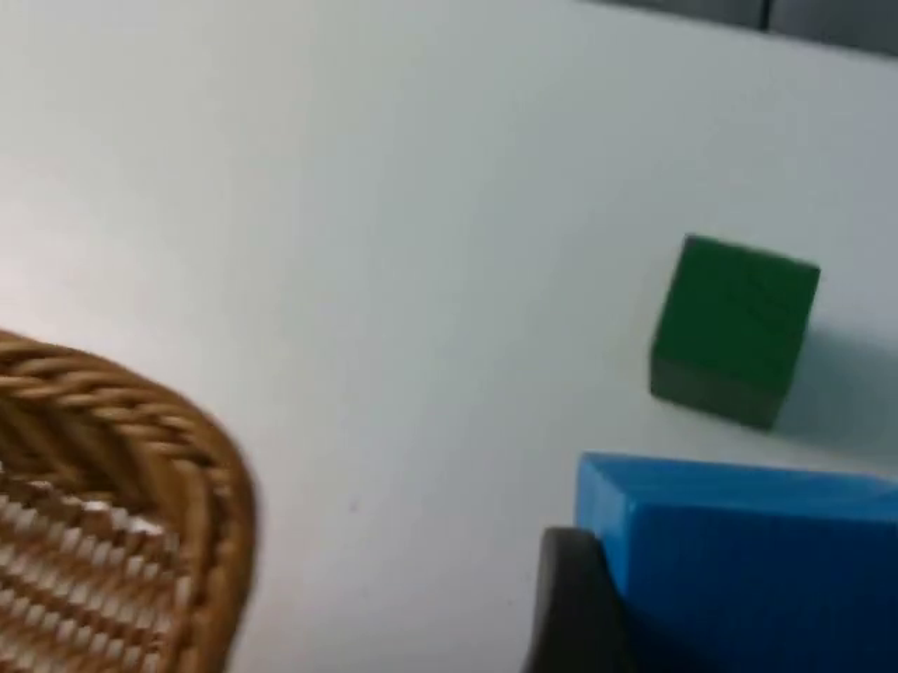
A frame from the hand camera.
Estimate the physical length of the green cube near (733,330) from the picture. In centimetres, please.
About 6.9 cm.
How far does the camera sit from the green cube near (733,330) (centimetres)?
About 30.9 cm.
